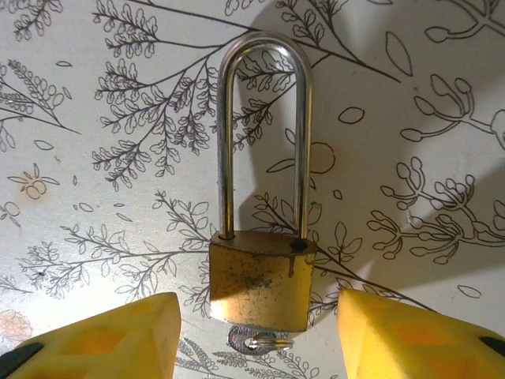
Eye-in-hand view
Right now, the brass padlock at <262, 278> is 1.4 cm from the gripper tips.
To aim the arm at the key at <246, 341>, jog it 0.4 cm to the left and 2.3 cm down.
